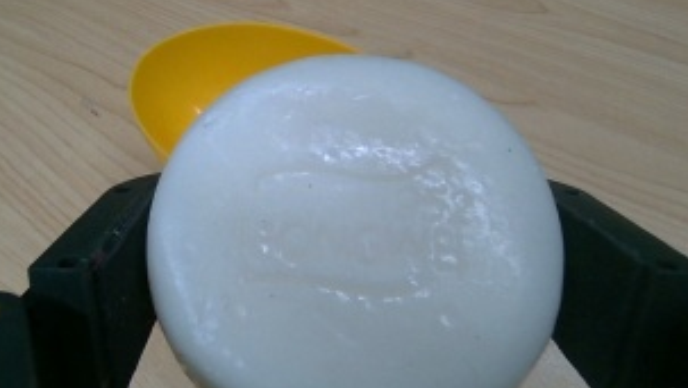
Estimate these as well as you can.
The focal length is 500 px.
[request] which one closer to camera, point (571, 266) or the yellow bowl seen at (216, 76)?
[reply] point (571, 266)
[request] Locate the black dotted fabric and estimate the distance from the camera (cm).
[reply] not visible
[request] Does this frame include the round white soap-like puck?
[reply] yes
